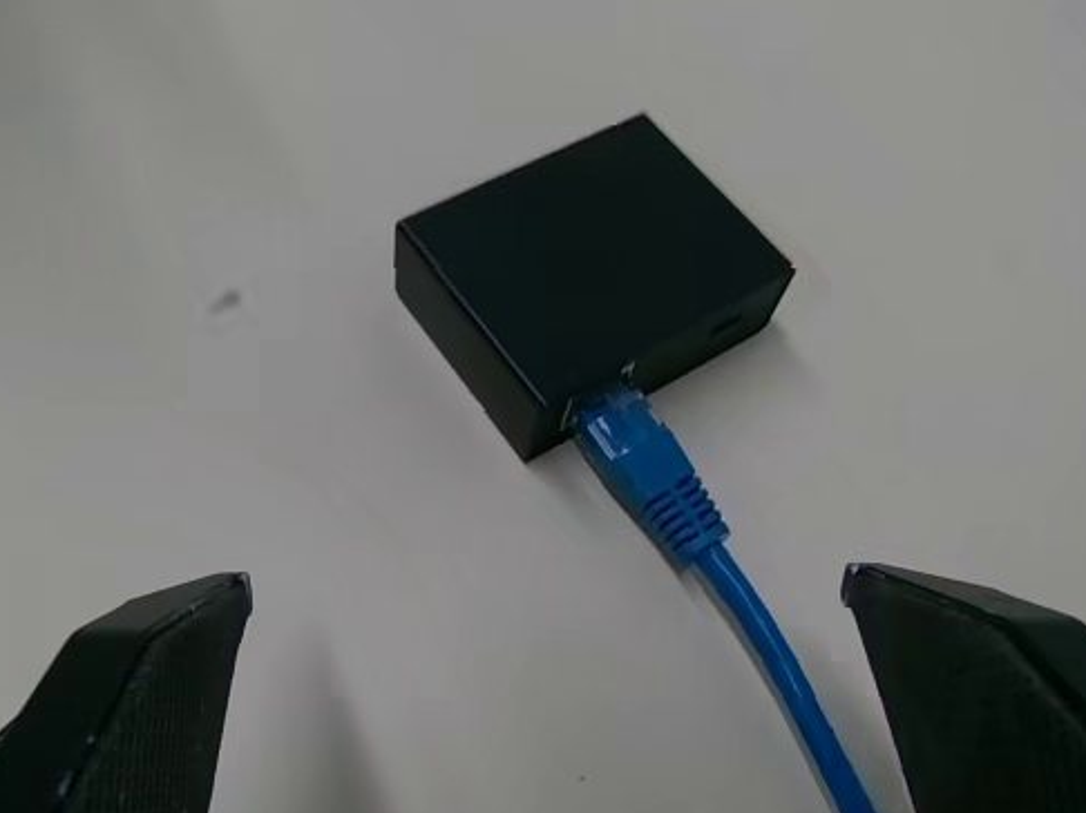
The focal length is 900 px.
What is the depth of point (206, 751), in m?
0.09
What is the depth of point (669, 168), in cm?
15.8
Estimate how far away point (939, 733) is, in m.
0.08
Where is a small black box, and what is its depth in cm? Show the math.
Pixel: (595, 266)
Endpoints: (444, 352), (723, 197)
Apparent span = sqrt((723 - 444)^2 + (352 - 197)^2) = 319 px
Actual span ≈ 5.6 cm
Distance from the camera = focal length * actual span / apparent span = 900 * 5.6 / 319 = 15.8 cm
